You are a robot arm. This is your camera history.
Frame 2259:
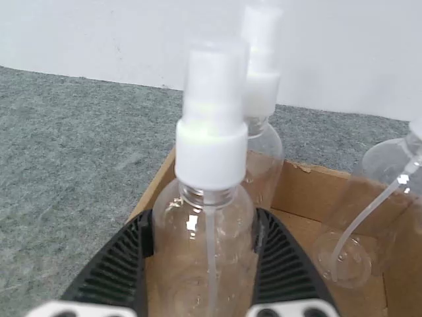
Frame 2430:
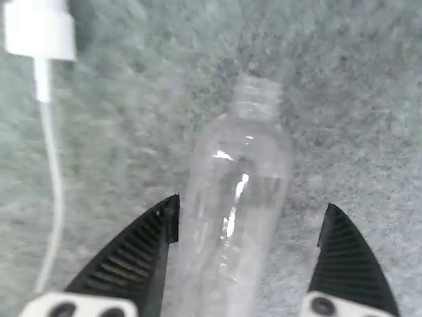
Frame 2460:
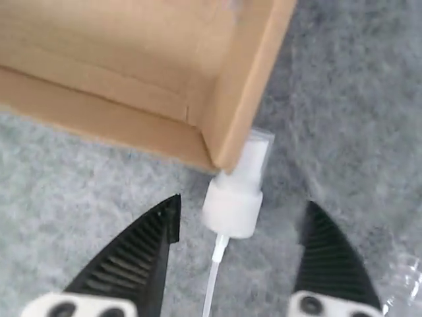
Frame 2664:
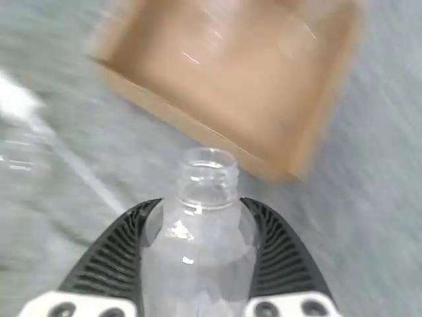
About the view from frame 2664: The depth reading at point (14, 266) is 0.212 m.
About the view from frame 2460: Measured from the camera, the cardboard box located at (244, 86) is 0.075 m away.
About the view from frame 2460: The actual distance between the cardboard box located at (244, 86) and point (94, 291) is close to 0.065 m.
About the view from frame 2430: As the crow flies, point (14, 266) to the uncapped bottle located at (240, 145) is 0.138 m.
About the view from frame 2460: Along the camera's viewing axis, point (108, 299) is 0.074 m out.
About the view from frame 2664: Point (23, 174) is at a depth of 0.223 m.
